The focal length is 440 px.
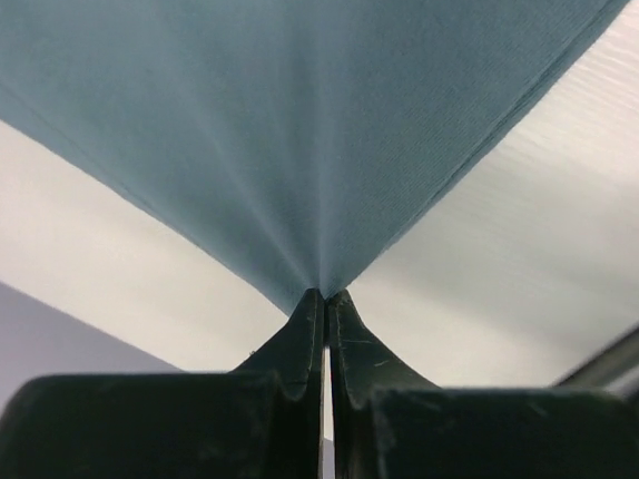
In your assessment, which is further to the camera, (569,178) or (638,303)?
(638,303)

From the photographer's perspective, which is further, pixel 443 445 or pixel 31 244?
pixel 31 244

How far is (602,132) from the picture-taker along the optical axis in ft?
0.49

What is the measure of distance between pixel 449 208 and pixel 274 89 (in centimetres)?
8.9

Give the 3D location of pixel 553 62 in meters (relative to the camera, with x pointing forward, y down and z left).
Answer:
(0.141, -0.058, -0.077)

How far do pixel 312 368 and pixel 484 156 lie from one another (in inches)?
4.85

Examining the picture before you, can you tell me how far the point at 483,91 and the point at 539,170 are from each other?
39mm

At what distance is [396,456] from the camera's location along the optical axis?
30 mm

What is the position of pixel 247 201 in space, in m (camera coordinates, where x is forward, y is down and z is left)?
(0.210, -0.018, 0.035)

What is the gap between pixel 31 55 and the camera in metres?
0.21

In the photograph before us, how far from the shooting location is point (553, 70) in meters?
0.14

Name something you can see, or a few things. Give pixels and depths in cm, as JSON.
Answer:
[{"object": "cloth", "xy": [298, 110], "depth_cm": 17.4}]

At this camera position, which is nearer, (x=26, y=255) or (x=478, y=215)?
(x=478, y=215)

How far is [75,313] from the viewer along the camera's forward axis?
358mm

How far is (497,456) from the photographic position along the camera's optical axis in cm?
3.0

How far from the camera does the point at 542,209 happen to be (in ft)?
0.57

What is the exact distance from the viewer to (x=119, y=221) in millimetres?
264

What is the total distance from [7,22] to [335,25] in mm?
157
